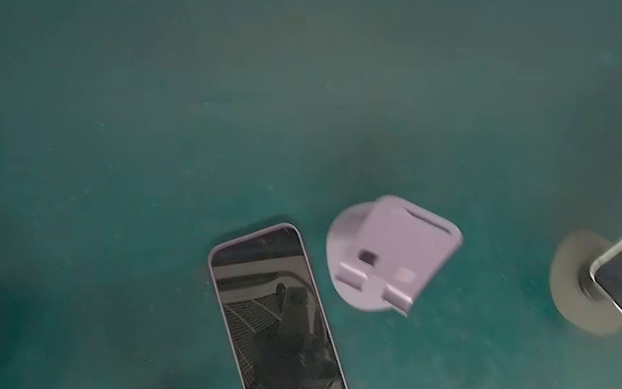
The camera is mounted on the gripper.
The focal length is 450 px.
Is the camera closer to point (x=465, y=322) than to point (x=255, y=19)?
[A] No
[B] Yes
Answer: B
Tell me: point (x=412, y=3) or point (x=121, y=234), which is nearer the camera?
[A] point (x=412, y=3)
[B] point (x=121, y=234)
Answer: B
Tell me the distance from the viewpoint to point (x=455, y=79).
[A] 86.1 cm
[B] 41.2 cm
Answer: B
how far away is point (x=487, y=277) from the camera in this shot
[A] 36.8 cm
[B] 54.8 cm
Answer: A
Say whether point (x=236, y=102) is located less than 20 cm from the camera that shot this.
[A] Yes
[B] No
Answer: B
